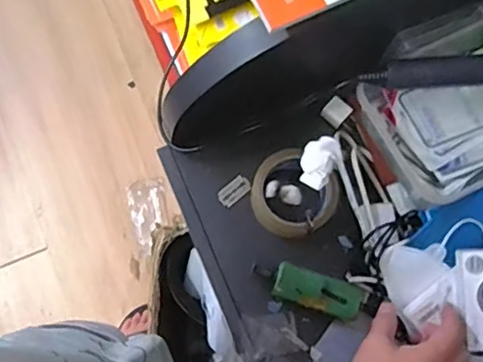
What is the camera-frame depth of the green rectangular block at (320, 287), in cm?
66.4
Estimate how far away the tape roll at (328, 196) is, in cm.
68.1
